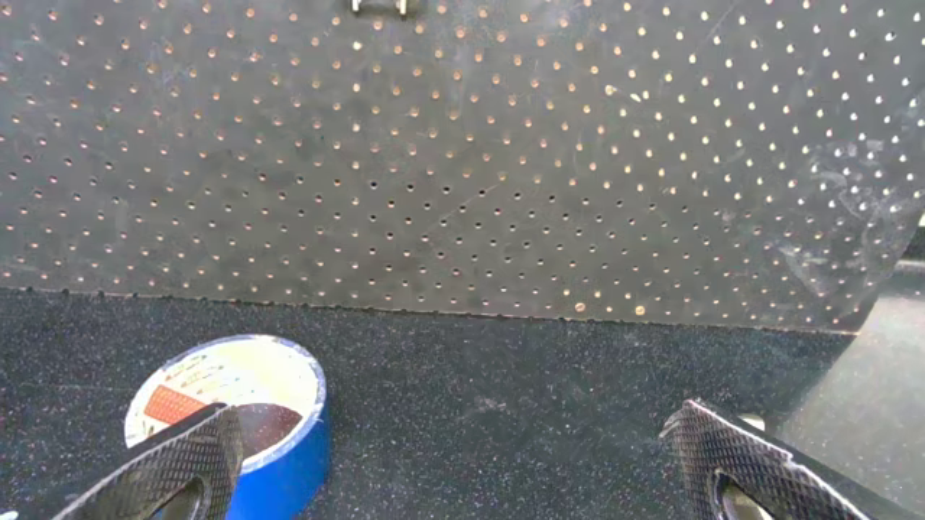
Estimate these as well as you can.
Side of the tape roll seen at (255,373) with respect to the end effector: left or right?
left
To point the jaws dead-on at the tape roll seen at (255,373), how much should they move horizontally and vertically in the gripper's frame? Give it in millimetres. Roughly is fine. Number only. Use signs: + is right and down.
(-117, 104)
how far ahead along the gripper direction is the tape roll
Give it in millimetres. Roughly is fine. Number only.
127
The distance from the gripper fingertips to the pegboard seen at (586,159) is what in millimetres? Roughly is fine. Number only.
255
